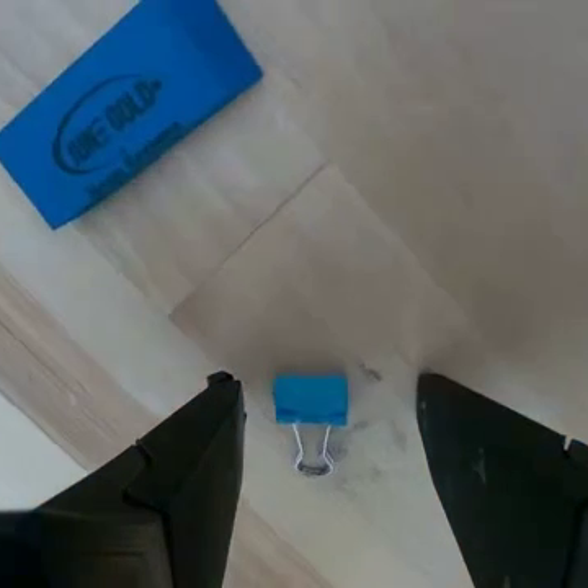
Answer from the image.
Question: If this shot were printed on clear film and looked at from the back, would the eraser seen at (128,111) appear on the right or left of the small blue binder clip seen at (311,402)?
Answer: right

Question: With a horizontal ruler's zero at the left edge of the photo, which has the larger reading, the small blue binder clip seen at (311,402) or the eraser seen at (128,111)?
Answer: the small blue binder clip

